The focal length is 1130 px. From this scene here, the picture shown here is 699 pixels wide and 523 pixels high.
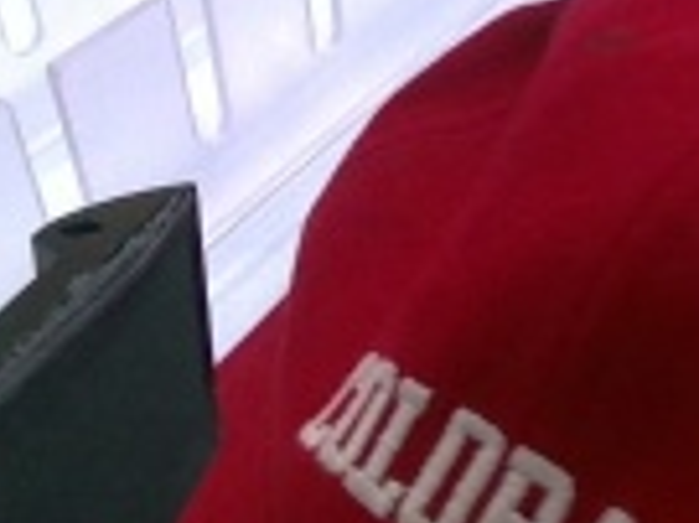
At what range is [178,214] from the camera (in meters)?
0.096

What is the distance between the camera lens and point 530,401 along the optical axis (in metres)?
0.141

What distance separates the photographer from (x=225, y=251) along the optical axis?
275 mm

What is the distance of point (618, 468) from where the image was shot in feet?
0.445

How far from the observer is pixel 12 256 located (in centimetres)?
23.0

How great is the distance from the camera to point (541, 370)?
0.140 m

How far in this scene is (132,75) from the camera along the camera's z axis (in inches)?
9.26

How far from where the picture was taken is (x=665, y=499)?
0.436 feet
